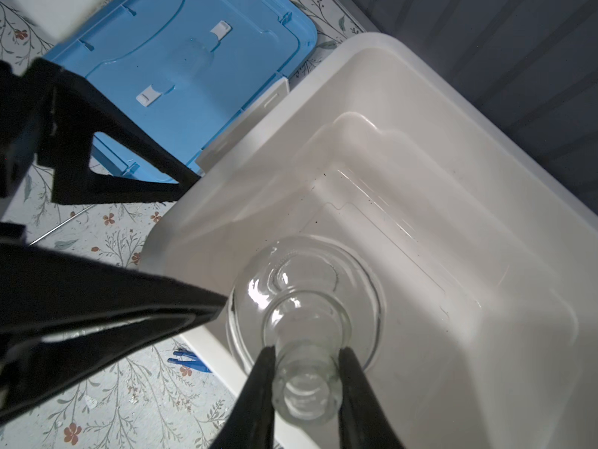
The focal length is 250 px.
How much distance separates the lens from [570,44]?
0.815ft

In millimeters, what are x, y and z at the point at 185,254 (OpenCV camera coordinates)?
(-73, 18, 165)

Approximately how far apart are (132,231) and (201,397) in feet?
0.655

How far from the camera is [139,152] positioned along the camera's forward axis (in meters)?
0.138

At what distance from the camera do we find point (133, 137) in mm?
133

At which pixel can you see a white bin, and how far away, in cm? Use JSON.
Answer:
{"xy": [486, 163], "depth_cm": 18.9}

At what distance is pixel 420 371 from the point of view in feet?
1.004

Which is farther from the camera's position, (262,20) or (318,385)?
(262,20)

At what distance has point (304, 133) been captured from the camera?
0.199m

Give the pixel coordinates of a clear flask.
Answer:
(313, 279)

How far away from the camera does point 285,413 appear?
7.9 cm

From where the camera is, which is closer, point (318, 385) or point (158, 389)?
point (318, 385)

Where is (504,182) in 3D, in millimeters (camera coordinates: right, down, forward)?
(161, -31, 189)

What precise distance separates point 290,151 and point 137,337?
0.149 metres

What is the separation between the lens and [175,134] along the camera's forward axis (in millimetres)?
335

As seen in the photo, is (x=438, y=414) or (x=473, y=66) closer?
(x=438, y=414)

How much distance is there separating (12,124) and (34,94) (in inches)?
0.84

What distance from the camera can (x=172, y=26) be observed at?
0.360m

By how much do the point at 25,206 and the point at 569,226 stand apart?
21.51 inches
